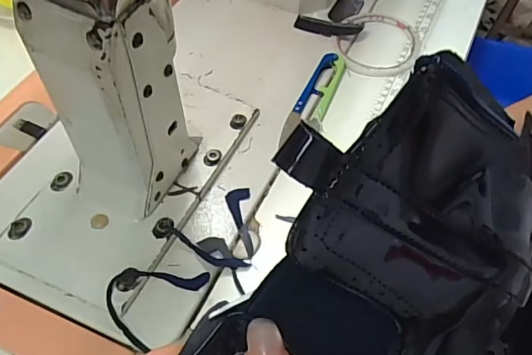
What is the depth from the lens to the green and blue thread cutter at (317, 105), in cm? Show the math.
Edge pixels: (334, 52), (280, 147)
Actual span across the view: about 9.8 cm
Span in pixels = sqrt((334 - 280)^2 + (147 - 52)^2) = 109 px
Focal length: about 450 px
Depth = focal length * actual span / span in pixels = 450 * 9.8 / 109 = 40.5 cm
